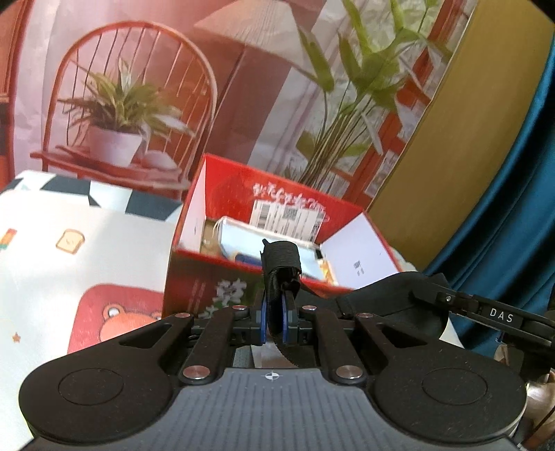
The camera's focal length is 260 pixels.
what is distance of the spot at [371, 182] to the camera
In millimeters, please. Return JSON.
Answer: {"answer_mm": 698}
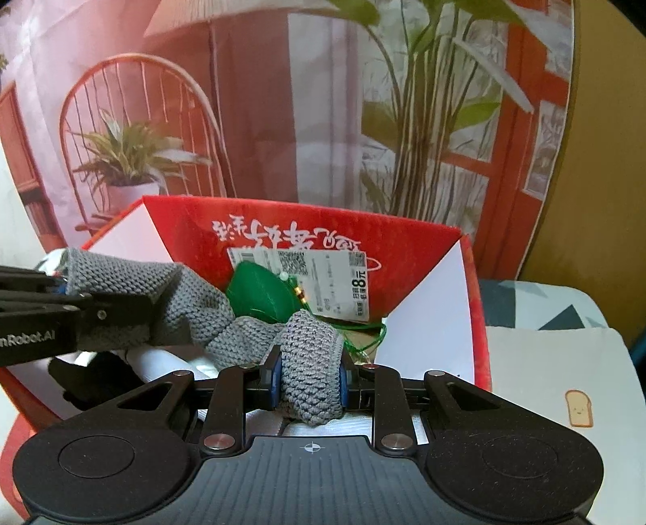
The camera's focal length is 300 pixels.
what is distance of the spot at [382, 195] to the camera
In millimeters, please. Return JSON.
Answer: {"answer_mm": 423}
